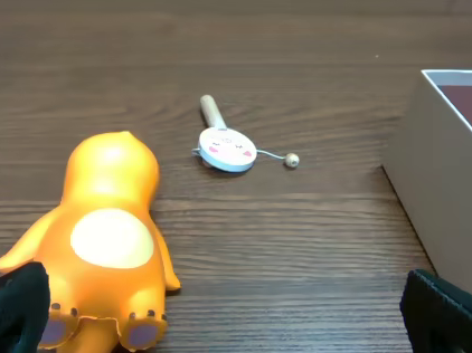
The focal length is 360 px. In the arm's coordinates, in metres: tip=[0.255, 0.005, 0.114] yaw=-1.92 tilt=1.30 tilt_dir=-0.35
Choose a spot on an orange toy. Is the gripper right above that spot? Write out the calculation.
Orange toy: pixel (96, 242)
Where the gripper would land: below the image
Error right in the image ~ -0.058 m
Error up in the image ~ 0.047 m
Image right, in the arm's axes = (cos(yaw), sin(yaw)) = (cos(-1.92), sin(-1.92)) = (-0.342, -0.940)
Image up, in the arm's axes = (-sin(yaw), cos(yaw)) = (0.940, -0.342)
Move = error right * image right + error up * image up = -0.058 * (-0.342, -0.940) + 0.047 * (0.940, -0.342) = (0.064, 0.038) m
New position = tip + move = (0.255, 0.005) + (0.064, 0.038) = (0.319, 0.043) m
Length of the move = sqrt(0.064**2 + 0.038**2) = 0.074 m
Lined up (within 0.02 m)? 0.074 >= 0.02, so no
